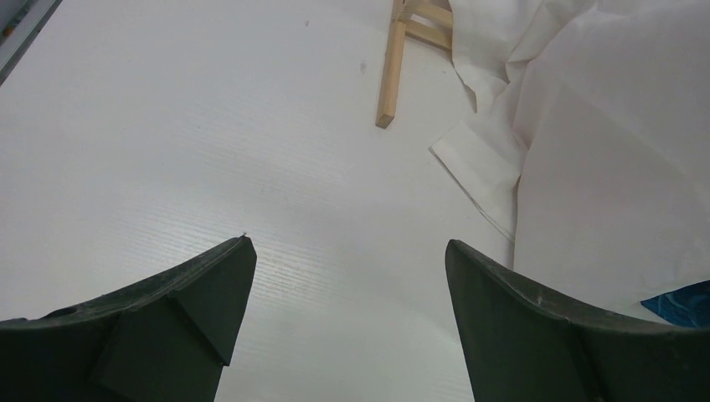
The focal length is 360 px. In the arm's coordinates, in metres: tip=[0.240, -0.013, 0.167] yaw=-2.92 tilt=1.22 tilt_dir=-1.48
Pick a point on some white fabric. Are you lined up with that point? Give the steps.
White fabric: pixel (602, 105)
Going straight down, the gripper lands at: (291, 283)
Gap right in the picture ≈ 0.209 m
Gap up in the picture ≈ 0.127 m
Picture right, in the arm's axes = (cos(yaw), sin(yaw)) = (cos(-2.92), sin(-2.92)) = (-0.976, -0.220)
Picture up, in the arm's axes = (-sin(yaw), cos(yaw)) = (0.220, -0.976)
Move = gap right × picture right + gap up × picture up = 0.209 × (-0.976, -0.220) + 0.127 × (0.220, -0.976) = (-0.176, -0.170) m
Goal = tip + move = (0.240, -0.013) + (-0.176, -0.170) = (0.064, -0.183) m
Distance to move = √((-0.176)² + (-0.170)²) = 0.245 m
Lined up (within 0.02 m)? 0.245 ≥ 0.02, so no
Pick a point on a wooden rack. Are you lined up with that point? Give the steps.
Wooden rack: pixel (405, 27)
Going straight down, the gripper lands at: (291, 283)
Gap right in the picture ≈ 0.106 m
Gap up in the picture ≈ 0.280 m
Picture right, in the arm's axes = (cos(yaw), sin(yaw)) = (cos(-2.92), sin(-2.92)) = (-0.976, -0.220)
Picture up, in the arm's axes = (-sin(yaw), cos(yaw)) = (0.220, -0.976)
Move = gap right × picture right + gap up × picture up = 0.106 × (-0.976, -0.220) + 0.280 × (0.220, -0.976) = (-0.042, -0.297) m
Goal = tip + move = (0.240, -0.013) + (-0.042, -0.297) = (0.198, -0.310) m
Distance to move = √((-0.042)² + (-0.297)²) = 0.300 m
Lined up (within 0.02 m)? 0.300 ≥ 0.02, so no
